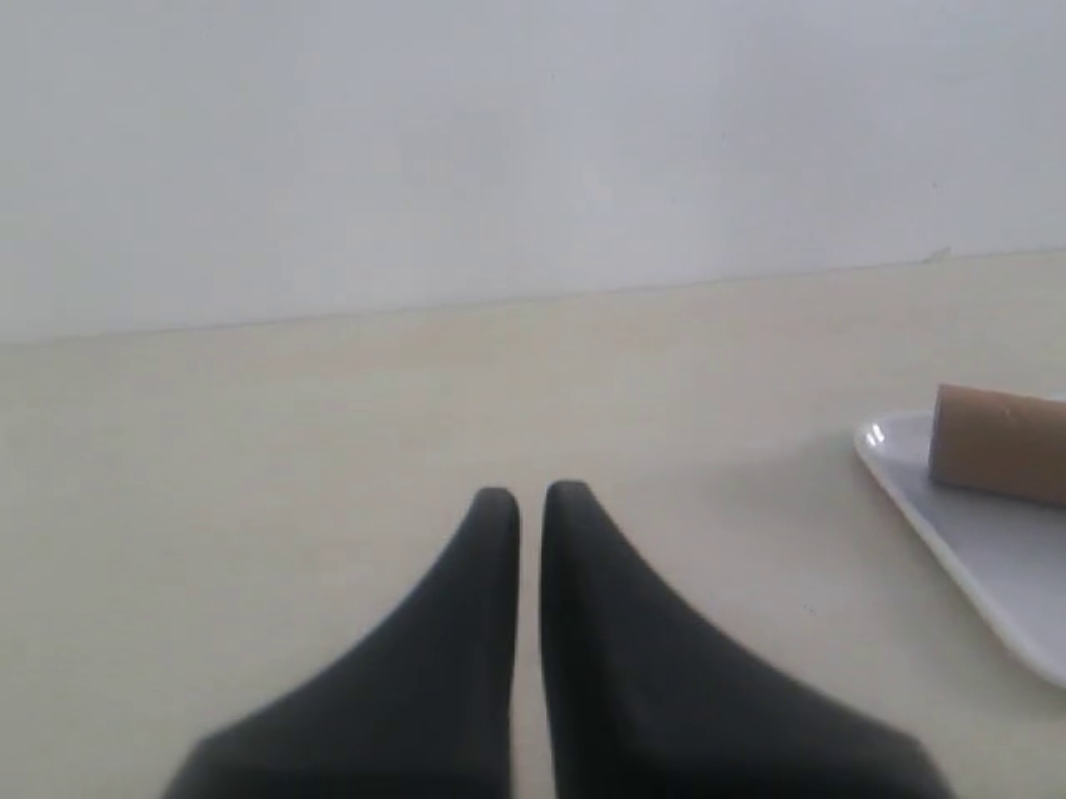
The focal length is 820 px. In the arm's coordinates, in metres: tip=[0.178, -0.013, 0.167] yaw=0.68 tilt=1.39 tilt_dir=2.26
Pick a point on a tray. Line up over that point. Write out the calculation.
Tray: at (985, 548)
Where the gripper would land: below the picture
Gap right in the picture: about 0.202 m
Gap up in the picture: about 0.203 m
Picture right, in the arm's axes = (cos(yaw), sin(yaw)) = (cos(0.68), sin(0.68)) = (0.778, 0.629)
Picture up, in the arm's axes = (-sin(yaw), cos(yaw)) = (-0.629, 0.778)
Move = gap right * picture right + gap up * picture up = 0.202 * (0.778, 0.629) + 0.203 * (-0.629, 0.778) = (0.029, 0.285) m
New position = tip + move = (0.178, -0.013) + (0.029, 0.285) = (0.207, 0.272) m
Distance to move = sqrt(0.029^2 + 0.285^2) = 0.286 m
Lined up already (within 0.02 m)? 0.286 >= 0.02, so no
